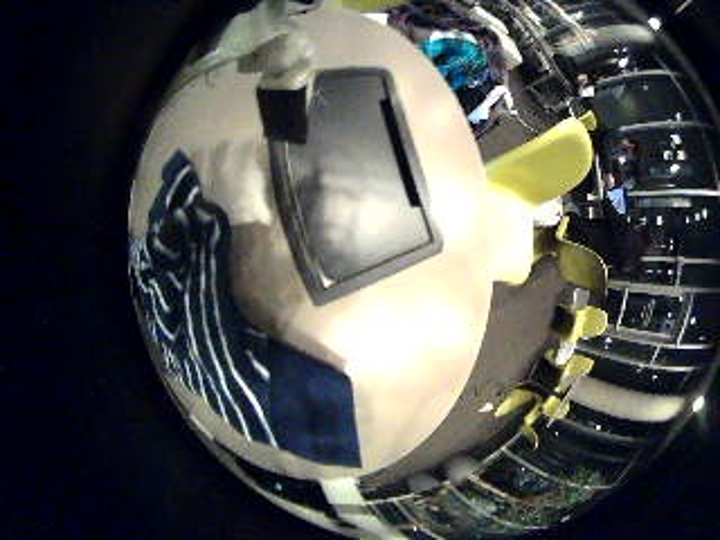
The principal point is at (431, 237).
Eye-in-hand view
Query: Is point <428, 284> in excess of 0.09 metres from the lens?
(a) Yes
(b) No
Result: (a) Yes
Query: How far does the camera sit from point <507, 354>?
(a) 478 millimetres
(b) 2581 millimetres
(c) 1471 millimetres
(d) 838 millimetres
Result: (c) 1471 millimetres
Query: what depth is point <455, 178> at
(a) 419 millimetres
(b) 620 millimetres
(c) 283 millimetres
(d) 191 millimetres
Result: (d) 191 millimetres
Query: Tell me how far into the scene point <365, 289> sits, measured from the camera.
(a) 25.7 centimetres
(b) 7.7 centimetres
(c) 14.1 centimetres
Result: (c) 14.1 centimetres
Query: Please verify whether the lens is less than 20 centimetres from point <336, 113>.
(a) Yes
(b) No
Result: (a) Yes
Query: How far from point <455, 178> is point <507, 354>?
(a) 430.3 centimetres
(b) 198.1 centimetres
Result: (b) 198.1 centimetres
